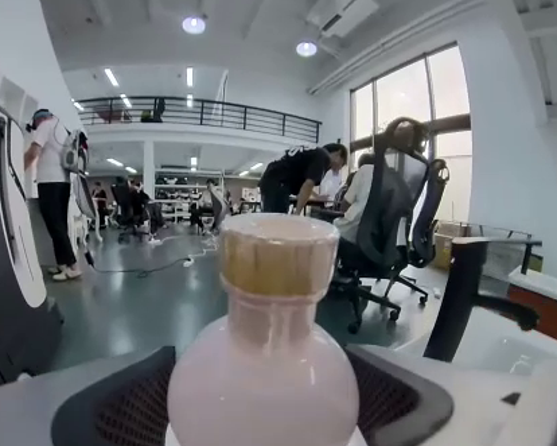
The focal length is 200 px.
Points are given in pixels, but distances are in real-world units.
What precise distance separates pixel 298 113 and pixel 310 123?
0.504 metres

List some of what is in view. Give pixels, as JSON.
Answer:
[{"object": "bottle", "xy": [264, 376]}]

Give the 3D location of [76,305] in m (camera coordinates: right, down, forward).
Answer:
(-1.403, 0.530, 0.951)

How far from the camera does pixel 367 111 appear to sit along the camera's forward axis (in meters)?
5.258

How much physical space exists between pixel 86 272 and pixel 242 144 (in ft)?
16.937

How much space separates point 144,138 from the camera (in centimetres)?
469.5

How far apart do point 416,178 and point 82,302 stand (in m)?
2.322

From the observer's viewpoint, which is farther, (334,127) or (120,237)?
(334,127)

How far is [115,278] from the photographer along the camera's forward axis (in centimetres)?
149.0

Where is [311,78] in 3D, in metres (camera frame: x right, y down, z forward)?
(1.162, -4.887, 6.297)

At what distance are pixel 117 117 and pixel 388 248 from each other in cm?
699.8

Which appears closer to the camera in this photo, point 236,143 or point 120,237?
point 120,237

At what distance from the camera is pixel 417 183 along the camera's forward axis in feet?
3.615

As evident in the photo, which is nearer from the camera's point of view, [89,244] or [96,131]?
[89,244]

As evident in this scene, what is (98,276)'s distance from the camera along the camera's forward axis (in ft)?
4.815

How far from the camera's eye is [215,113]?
216.52 inches

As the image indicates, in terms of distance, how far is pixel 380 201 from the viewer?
1.025 meters

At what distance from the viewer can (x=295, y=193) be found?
1.676 meters
